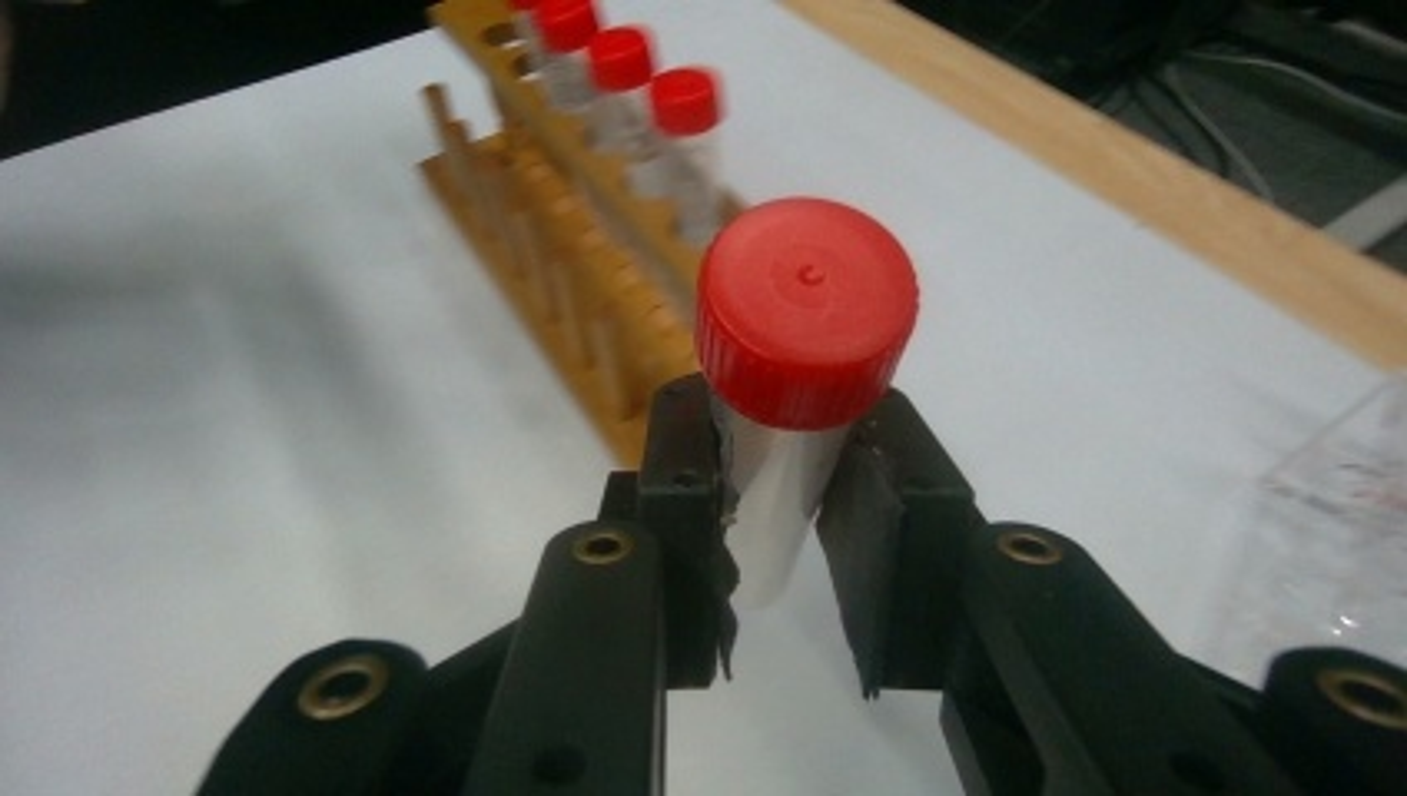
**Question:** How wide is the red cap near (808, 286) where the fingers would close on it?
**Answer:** 1.6 cm

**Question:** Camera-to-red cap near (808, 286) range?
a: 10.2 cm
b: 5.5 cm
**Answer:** b

